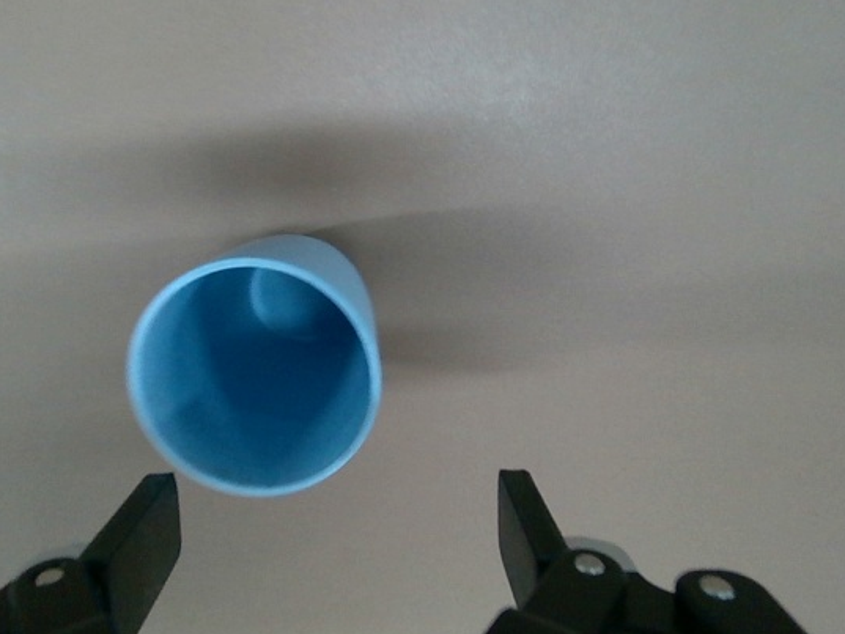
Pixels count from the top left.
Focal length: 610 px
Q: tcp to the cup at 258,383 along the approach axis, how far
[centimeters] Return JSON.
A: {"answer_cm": 9.9}
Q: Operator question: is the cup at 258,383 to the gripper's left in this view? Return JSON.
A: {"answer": true}
